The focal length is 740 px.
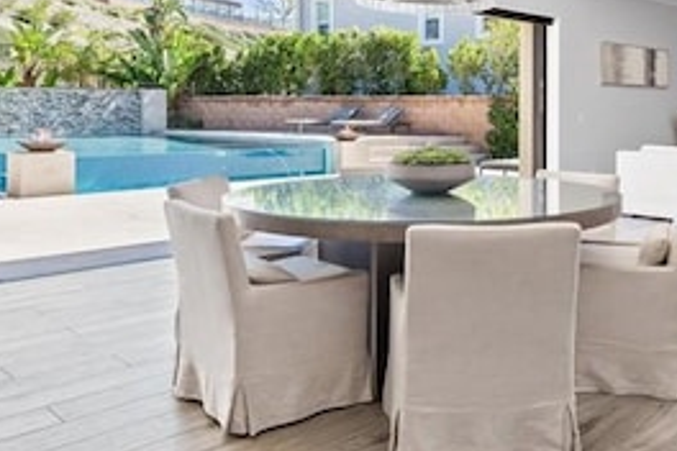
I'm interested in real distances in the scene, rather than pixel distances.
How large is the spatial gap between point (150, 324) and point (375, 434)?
1.80m

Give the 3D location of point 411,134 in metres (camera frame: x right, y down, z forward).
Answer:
(1.28, -1.58, 12.60)

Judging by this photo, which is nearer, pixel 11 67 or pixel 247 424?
pixel 247 424

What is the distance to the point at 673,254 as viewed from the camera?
9.07 feet

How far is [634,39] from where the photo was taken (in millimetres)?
8801

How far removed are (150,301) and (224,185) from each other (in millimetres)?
1051

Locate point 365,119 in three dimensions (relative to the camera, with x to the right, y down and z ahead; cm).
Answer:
(53, -195, 1340)

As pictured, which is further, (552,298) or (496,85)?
(496,85)

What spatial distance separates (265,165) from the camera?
11.4 meters

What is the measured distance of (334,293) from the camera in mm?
2792

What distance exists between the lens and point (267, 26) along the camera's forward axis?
66.3 feet

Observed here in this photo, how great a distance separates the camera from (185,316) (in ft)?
10.0

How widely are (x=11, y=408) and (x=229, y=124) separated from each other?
11881 millimetres

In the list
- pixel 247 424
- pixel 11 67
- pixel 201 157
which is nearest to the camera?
pixel 247 424

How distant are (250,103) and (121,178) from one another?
417cm

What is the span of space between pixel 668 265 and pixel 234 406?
166 centimetres

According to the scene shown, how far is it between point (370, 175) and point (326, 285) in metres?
1.35

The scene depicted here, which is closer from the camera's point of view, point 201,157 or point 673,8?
point 673,8

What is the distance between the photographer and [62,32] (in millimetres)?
14478

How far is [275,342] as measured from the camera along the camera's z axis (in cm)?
273

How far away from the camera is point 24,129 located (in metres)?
13.3

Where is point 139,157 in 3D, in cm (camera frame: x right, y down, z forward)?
(-257, -100, 1076)

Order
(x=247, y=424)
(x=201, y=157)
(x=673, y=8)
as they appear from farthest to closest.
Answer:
1. (x=201, y=157)
2. (x=673, y=8)
3. (x=247, y=424)
